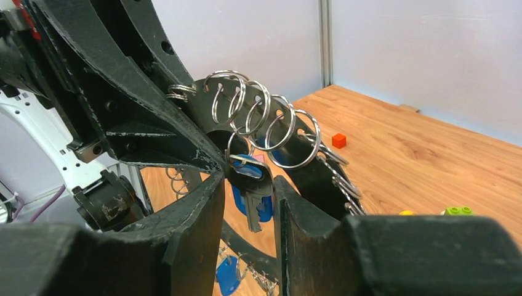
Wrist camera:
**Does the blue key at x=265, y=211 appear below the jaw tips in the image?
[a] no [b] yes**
b

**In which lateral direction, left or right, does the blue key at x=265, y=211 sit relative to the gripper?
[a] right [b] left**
a

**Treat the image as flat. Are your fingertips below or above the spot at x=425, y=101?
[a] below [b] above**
a

